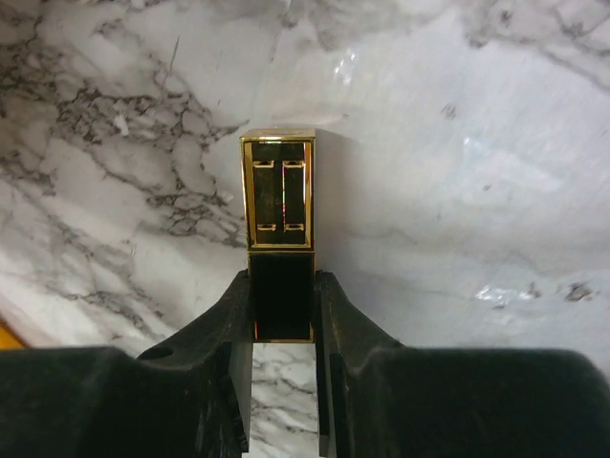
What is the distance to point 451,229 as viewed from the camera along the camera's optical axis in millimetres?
131

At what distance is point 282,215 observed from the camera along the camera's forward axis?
0.393ft

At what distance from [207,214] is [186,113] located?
4.2 centimetres

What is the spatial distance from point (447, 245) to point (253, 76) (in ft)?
0.304

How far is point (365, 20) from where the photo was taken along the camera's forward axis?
4.71 inches

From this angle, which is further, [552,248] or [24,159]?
[24,159]

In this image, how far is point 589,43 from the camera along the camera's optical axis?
0.105m

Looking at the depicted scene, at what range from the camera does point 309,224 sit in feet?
0.393

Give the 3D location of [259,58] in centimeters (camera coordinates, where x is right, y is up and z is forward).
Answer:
(-1.6, 6.1, 13.3)

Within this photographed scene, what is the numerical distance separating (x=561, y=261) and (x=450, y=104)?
6.4 cm

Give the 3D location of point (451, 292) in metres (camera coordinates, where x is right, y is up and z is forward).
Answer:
(0.055, -0.023, 0.138)

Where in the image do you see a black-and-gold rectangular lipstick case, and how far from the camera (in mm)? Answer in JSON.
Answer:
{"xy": [279, 215], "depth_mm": 120}

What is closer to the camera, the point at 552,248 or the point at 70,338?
the point at 552,248

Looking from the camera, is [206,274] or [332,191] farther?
[206,274]

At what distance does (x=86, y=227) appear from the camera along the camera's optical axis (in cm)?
18.2

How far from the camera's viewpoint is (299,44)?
0.420 ft

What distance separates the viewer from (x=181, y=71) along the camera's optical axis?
0.144m

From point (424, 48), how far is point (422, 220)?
5.6 cm
